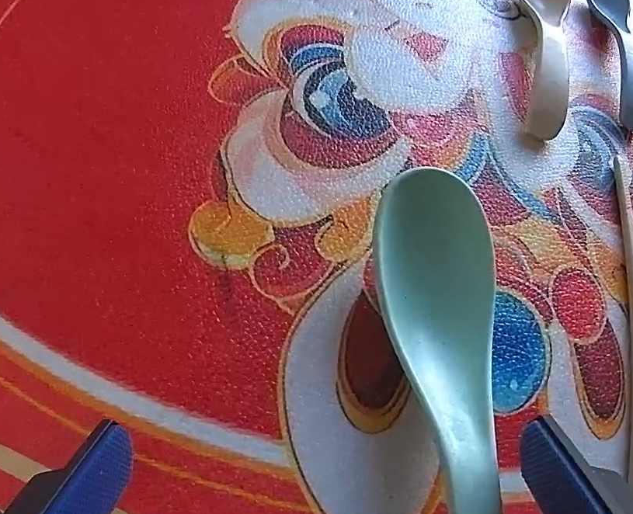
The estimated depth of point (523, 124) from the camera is 7.1 in.
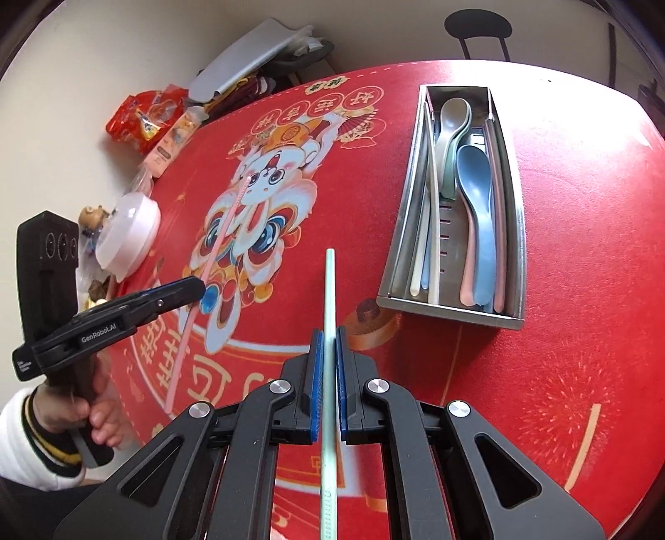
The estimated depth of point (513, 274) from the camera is 5.5 in.
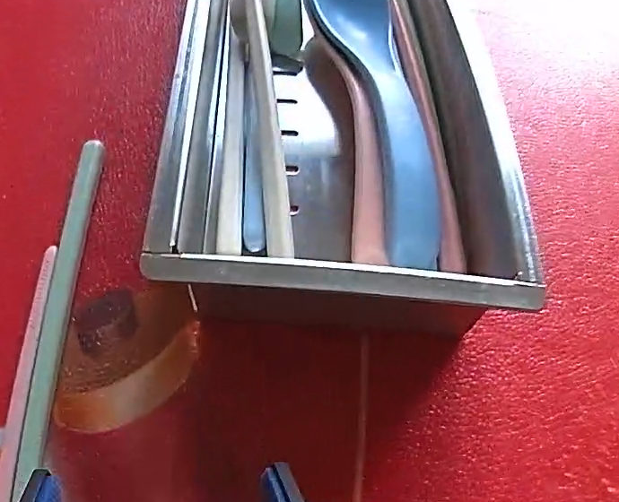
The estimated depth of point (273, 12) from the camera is 8.0 in.
